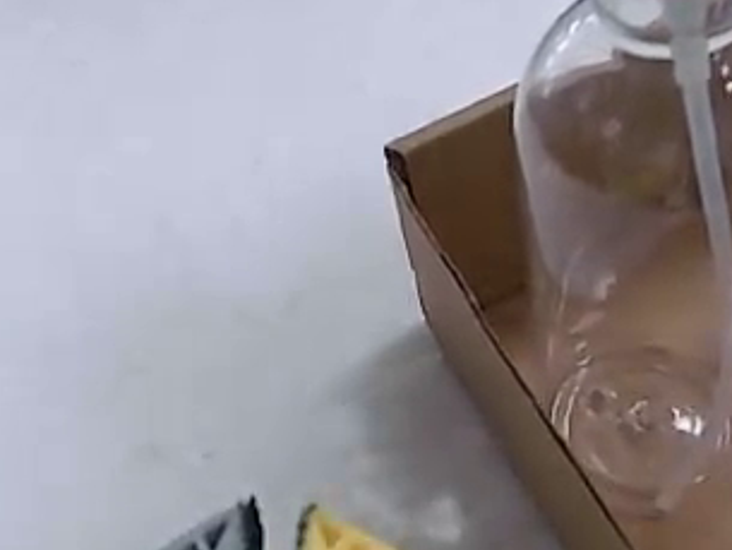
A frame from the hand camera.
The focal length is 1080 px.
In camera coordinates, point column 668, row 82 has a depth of 14.3 centimetres.
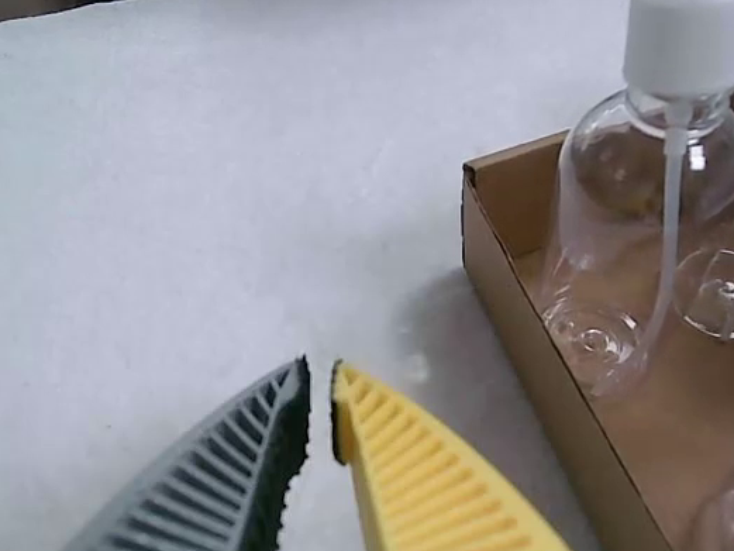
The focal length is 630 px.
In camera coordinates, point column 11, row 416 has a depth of 22.4 centimetres.
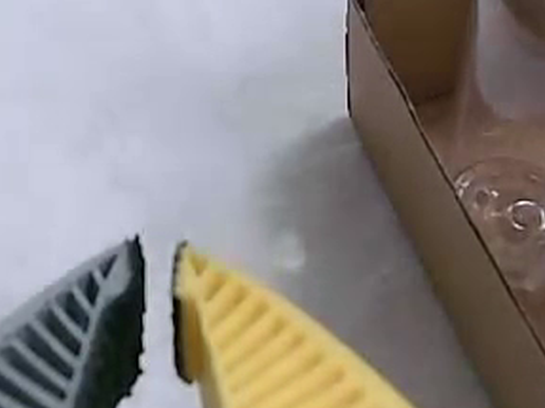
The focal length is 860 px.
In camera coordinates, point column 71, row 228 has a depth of 22.9 centimetres.
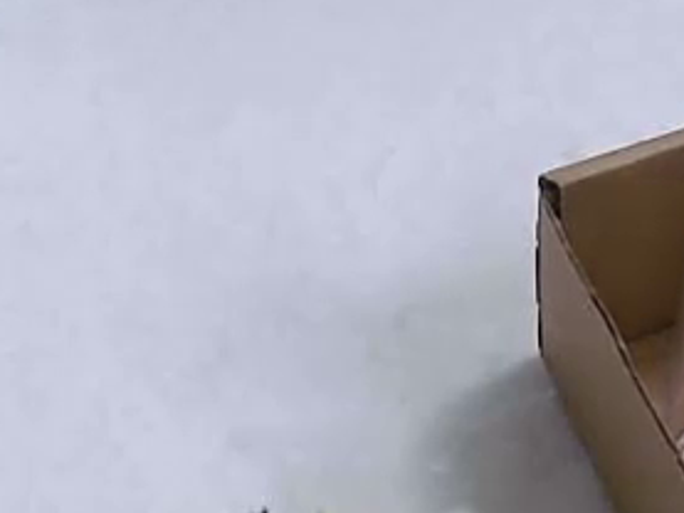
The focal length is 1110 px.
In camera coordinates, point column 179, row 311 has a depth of 26.5 centimetres.
